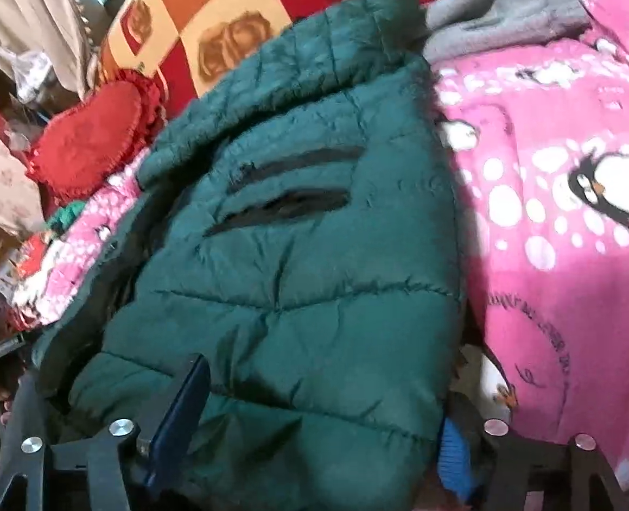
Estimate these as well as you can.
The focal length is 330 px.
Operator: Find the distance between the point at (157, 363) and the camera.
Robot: Approximately 137 mm.
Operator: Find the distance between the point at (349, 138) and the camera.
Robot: Approximately 190 mm.
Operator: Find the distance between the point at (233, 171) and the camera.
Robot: Approximately 249 mm.
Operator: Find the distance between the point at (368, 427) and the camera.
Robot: Approximately 83 mm.
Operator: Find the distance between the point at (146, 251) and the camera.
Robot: Approximately 253 mm.
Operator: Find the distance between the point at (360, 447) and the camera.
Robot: Approximately 79 mm.
